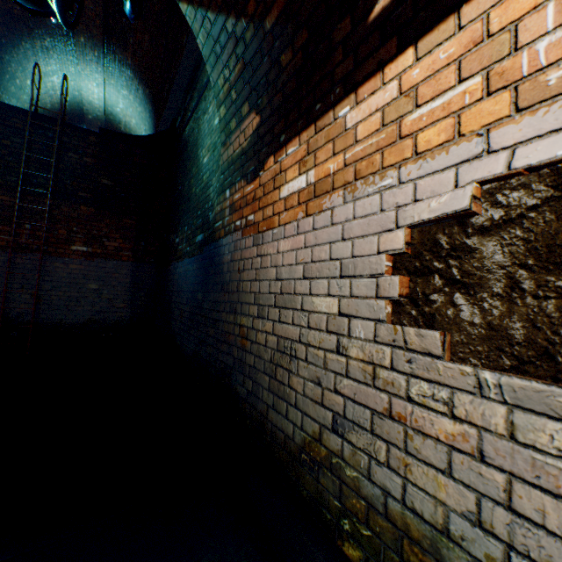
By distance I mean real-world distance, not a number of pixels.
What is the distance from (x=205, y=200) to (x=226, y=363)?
2182 mm

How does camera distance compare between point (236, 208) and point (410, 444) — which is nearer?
point (410, 444)

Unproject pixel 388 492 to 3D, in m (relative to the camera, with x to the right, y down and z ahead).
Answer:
(0.41, 0.80, 1.07)

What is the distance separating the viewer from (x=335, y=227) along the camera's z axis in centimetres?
145

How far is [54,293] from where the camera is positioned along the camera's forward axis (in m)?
5.55

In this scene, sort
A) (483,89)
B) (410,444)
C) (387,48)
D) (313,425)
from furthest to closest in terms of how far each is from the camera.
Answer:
(313,425) → (387,48) → (410,444) → (483,89)

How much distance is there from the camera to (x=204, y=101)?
4.36m

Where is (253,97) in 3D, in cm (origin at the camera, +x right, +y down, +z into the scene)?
(-22, -144, 221)

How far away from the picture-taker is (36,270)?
17.8 feet

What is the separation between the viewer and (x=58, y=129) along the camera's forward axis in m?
5.38

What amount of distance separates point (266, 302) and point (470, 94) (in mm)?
1518

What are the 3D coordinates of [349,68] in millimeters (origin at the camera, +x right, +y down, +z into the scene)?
(341, -1053, 1390)

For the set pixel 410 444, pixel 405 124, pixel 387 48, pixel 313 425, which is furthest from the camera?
pixel 313 425

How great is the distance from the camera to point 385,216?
3.90 feet

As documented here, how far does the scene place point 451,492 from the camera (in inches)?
34.9

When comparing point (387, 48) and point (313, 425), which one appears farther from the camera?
point (313, 425)

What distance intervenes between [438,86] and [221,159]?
2.29 metres

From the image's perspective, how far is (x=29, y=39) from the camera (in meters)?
8.81

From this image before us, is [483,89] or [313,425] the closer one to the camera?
[483,89]

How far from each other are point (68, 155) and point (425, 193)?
708cm

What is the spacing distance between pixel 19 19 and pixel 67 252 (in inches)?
318

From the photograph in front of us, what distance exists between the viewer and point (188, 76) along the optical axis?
5.81 m

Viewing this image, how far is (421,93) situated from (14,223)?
6.64m
